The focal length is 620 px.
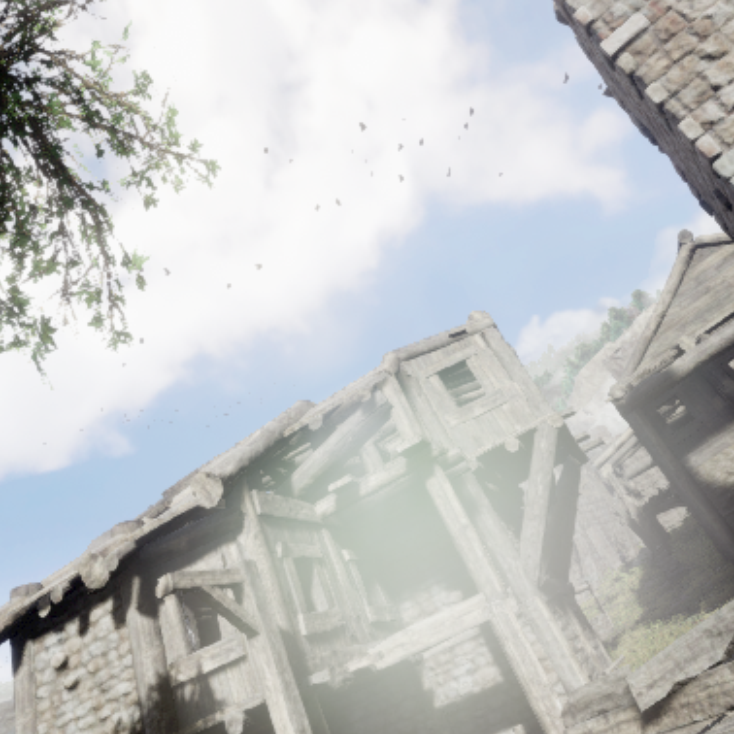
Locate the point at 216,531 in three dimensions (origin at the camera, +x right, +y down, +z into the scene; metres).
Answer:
(-2.39, 2.60, 9.58)

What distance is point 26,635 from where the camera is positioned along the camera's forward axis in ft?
33.8

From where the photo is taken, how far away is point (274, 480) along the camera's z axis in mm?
17754

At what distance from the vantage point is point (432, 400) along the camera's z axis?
14.0m

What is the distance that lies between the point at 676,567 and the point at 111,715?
20.5m

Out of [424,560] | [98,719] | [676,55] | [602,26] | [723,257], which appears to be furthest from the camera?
[723,257]

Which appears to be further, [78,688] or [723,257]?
[723,257]

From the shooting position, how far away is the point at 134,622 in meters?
9.42

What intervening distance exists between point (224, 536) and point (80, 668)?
3296 mm

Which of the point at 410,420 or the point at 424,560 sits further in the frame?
the point at 424,560

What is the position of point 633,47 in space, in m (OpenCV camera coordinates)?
(4.25, -5.11, 10.38)

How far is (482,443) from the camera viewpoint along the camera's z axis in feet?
43.8

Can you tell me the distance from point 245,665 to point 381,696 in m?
4.76

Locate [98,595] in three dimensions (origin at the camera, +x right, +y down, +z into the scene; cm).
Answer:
(-453, 384, 1009)

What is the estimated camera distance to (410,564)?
511 inches

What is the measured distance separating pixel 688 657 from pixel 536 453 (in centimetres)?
746

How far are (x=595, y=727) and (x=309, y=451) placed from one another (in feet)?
38.6

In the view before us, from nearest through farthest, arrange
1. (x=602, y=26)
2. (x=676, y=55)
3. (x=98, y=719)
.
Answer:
1. (x=98, y=719)
2. (x=676, y=55)
3. (x=602, y=26)

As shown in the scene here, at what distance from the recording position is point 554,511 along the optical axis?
14167mm

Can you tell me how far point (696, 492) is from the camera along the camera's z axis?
16.6m

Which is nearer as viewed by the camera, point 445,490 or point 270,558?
point 270,558

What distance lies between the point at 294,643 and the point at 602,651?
33.2 ft

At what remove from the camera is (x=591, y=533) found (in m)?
38.1
